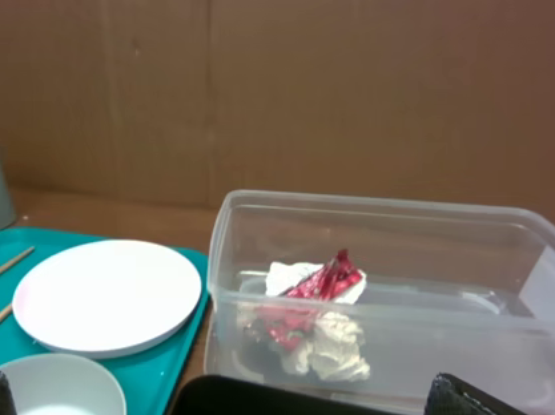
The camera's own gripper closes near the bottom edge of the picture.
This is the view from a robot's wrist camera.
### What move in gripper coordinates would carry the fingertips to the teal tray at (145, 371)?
6.2 centimeters left, 18.6 centimeters down, 21.5 centimeters forward

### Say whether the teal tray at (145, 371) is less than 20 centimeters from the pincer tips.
No

